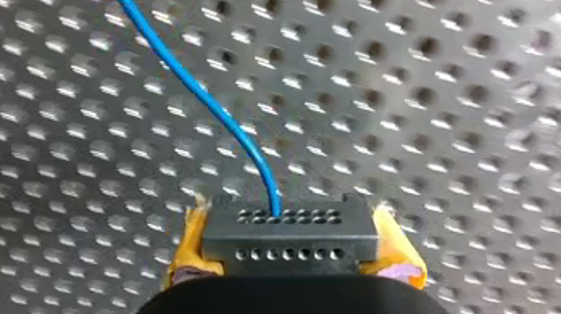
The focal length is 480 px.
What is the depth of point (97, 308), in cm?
27.0
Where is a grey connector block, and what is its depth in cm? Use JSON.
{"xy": [318, 240], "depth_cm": 11.0}
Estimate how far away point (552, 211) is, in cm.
21.1
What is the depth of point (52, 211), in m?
0.24
